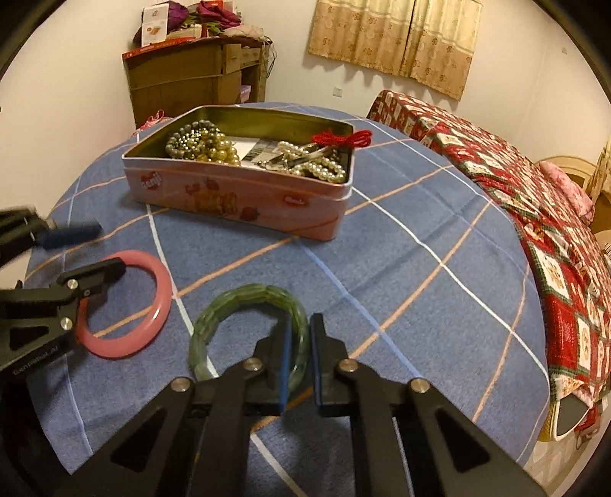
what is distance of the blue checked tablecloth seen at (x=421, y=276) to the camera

About 161 millimetres.

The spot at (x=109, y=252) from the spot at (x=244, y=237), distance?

Looks like 114 millimetres.

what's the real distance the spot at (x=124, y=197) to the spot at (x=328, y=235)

Straight line: 202 millimetres.

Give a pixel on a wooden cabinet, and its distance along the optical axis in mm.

(x=187, y=80), 813 millimetres

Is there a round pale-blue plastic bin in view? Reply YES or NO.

NO

